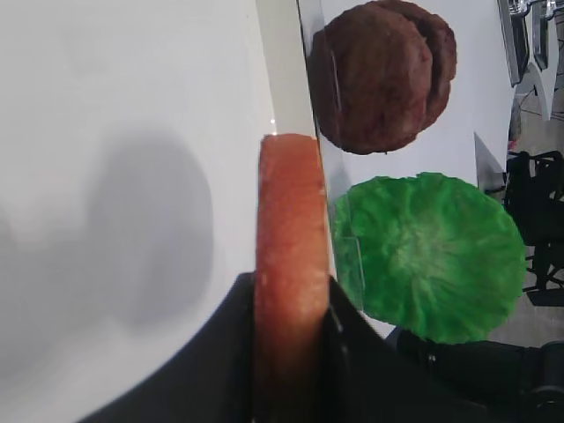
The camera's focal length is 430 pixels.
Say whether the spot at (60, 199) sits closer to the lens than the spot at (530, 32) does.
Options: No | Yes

Yes

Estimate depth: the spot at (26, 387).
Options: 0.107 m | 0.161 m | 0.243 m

0.161 m

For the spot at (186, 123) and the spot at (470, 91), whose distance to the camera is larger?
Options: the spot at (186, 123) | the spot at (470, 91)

the spot at (470, 91)

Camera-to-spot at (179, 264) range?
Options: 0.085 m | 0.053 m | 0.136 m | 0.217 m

0.217 m

